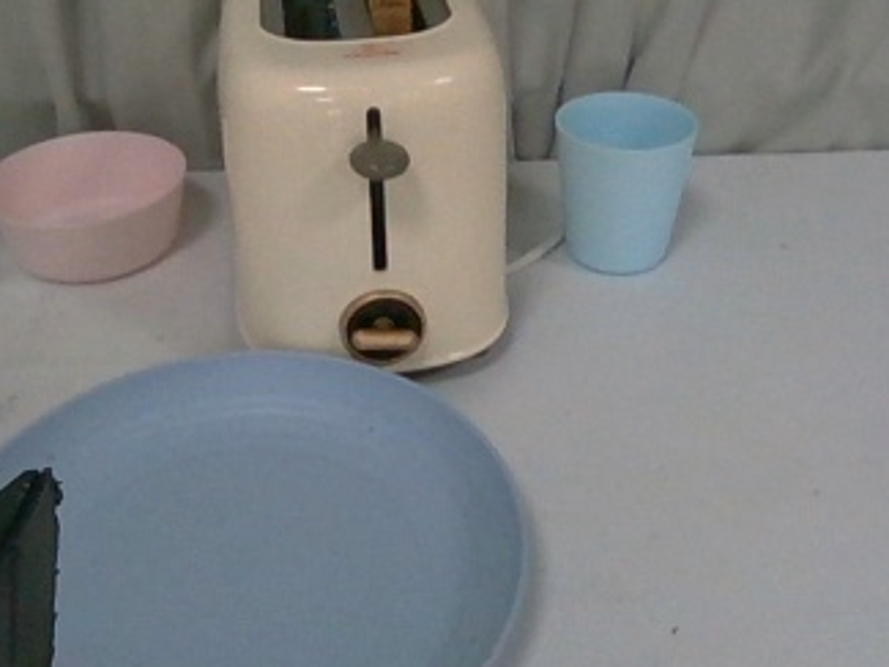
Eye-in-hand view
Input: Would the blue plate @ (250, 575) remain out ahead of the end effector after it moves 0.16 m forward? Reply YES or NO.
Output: YES
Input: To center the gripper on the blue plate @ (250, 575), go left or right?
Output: Confirmed: left.
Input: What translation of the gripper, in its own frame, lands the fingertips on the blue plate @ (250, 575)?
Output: The gripper should go 0.056 m left, 0.259 m down and 0.224 m forward.
